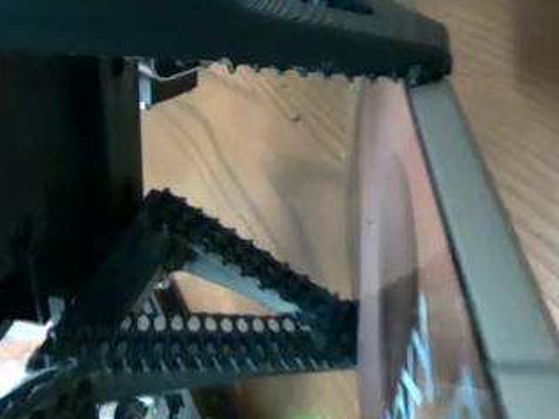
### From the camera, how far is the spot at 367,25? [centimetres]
8.9 centimeters

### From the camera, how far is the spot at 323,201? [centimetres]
34.7 centimeters

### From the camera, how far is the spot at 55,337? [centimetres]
14.4 centimeters

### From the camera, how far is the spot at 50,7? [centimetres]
8.1 centimeters

